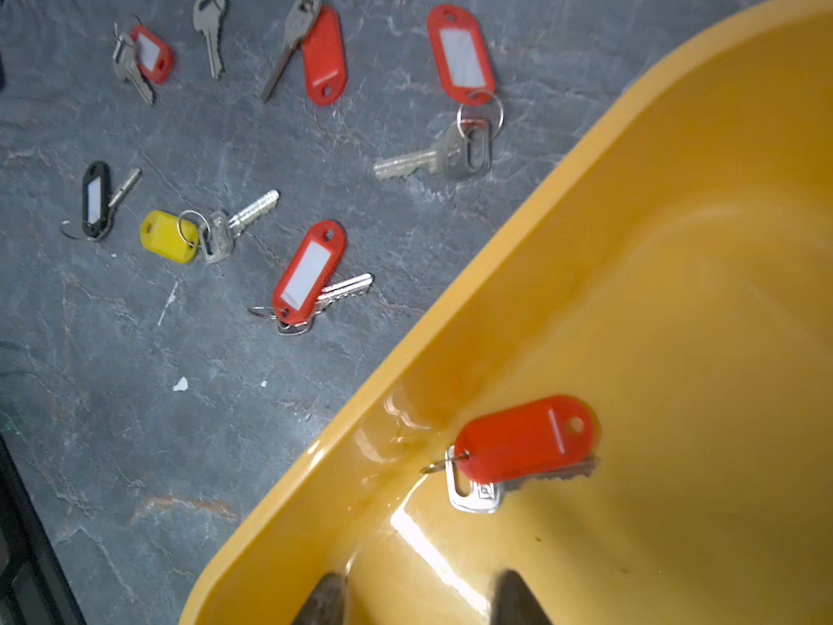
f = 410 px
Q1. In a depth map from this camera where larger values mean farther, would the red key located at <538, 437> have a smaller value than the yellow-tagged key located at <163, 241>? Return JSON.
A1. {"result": "yes"}

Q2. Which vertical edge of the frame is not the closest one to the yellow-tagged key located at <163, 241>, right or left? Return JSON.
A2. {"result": "right"}

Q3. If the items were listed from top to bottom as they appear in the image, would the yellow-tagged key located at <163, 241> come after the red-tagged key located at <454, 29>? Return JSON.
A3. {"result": "yes"}

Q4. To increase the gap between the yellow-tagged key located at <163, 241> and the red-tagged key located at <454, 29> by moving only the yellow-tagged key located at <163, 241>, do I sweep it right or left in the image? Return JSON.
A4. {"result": "left"}

